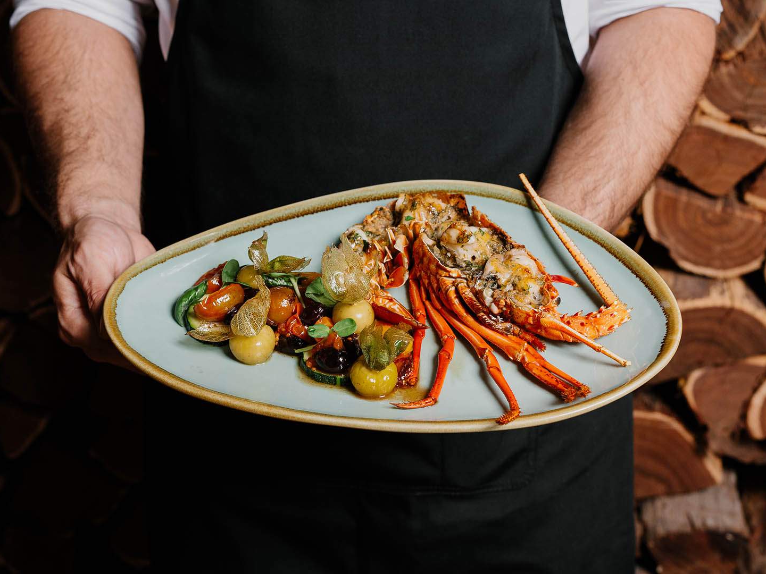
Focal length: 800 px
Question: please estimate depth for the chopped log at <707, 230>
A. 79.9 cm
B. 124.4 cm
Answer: A

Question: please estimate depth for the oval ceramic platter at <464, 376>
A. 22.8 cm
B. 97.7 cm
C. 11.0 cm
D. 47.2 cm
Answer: D

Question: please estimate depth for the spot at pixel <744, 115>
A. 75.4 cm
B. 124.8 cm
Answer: A

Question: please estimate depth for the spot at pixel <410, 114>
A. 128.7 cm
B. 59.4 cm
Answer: B

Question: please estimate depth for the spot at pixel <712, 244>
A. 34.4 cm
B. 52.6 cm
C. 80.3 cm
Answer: C

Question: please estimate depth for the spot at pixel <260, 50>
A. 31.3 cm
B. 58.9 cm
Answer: B

